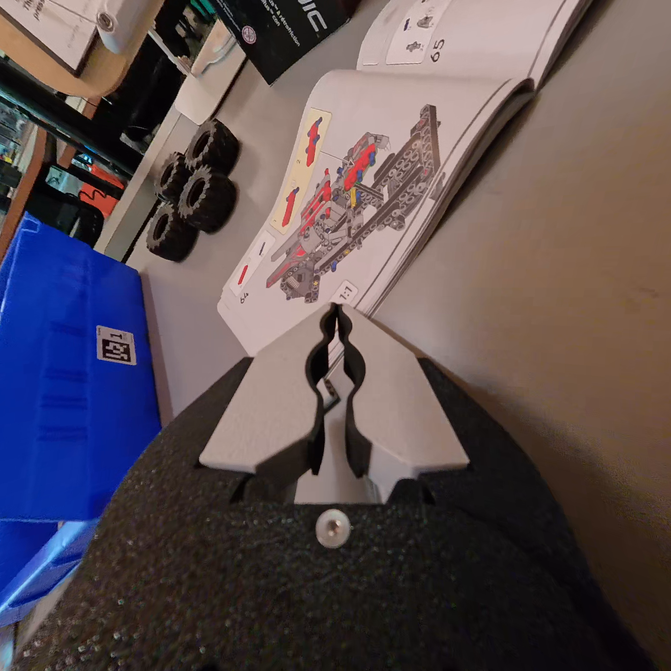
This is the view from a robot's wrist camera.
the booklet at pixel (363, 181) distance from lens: 15.9 centimetres.
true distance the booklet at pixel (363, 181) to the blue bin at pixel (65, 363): 24.7 centimetres.
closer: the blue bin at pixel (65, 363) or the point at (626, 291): The point at (626, 291).
